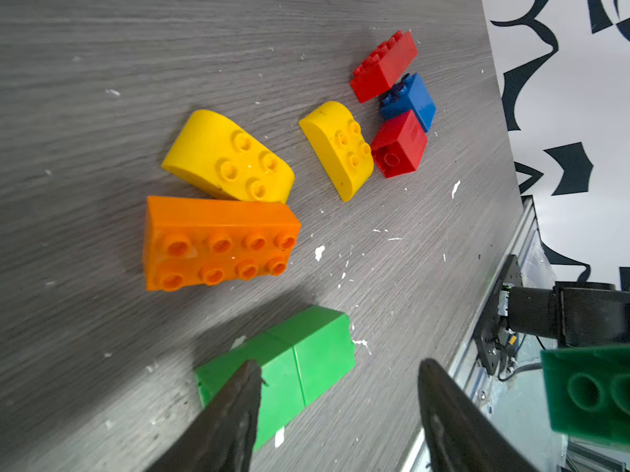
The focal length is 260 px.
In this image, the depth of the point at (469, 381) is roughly 317 mm.
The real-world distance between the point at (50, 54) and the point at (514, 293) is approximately 484 mm.
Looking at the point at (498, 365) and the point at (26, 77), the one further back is the point at (498, 365).
